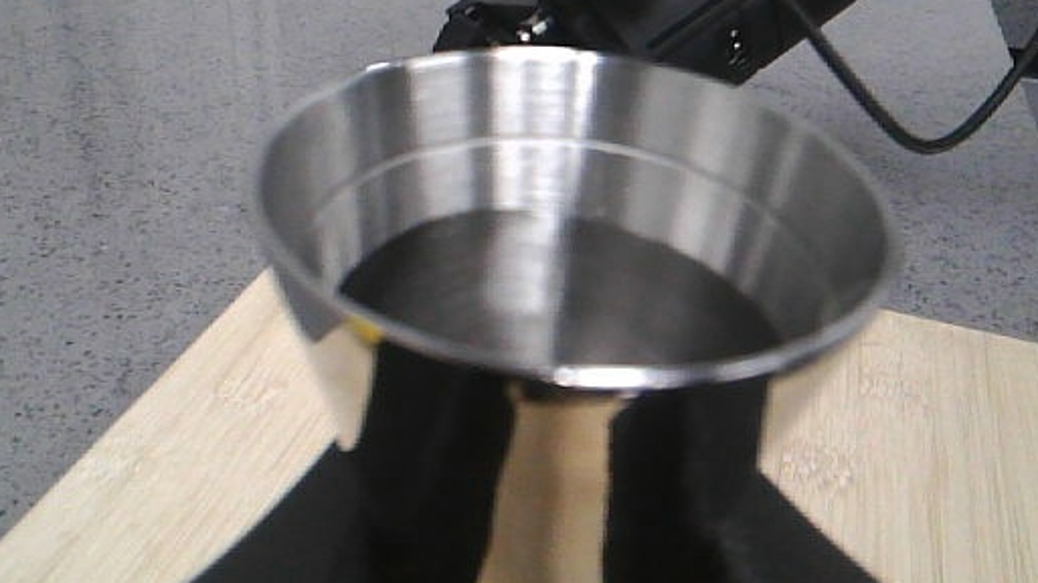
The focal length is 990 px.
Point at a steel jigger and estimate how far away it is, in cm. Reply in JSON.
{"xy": [553, 262], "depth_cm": 9.6}
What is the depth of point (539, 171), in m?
0.097
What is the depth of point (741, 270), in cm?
9.2
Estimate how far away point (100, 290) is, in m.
0.357
